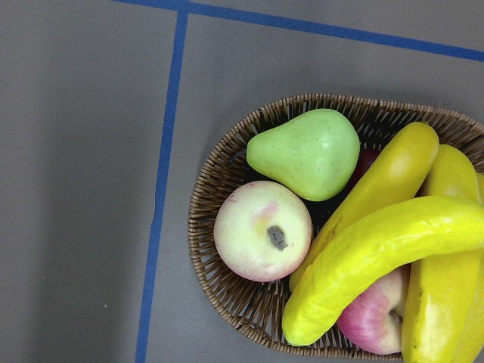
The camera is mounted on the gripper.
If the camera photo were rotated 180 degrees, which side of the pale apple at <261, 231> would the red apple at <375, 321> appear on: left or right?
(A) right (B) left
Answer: B
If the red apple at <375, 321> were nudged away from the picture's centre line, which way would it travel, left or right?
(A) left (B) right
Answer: B
